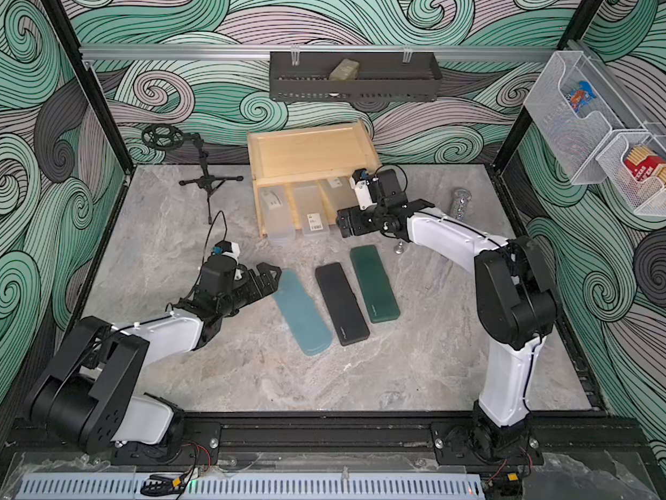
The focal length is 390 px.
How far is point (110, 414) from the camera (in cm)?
43.8
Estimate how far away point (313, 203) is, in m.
1.116
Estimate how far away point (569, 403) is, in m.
0.798
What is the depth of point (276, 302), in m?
0.940
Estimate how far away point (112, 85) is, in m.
1.062
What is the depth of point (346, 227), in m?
0.911
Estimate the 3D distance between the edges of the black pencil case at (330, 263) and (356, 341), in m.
0.197
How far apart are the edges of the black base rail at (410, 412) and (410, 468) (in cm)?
9.5
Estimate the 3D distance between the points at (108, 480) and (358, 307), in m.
0.587
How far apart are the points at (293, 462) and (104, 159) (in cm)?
92.9
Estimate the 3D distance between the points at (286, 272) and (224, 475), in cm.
43.7
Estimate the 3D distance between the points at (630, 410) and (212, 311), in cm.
86.4
